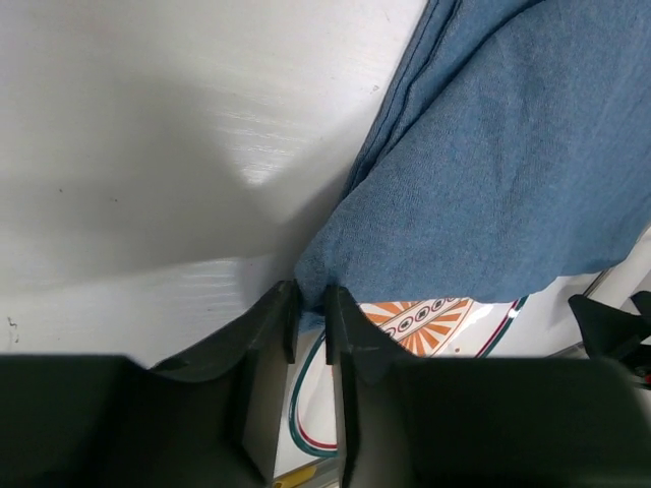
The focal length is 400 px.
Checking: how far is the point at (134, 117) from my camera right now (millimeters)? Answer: approx. 106 millimetres
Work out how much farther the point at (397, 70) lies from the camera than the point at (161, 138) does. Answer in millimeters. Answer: approx. 32 millimetres
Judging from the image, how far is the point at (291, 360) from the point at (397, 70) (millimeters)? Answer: approx. 111 millimetres
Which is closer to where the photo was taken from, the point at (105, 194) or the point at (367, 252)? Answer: the point at (105, 194)
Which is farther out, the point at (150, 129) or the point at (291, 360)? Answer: the point at (291, 360)
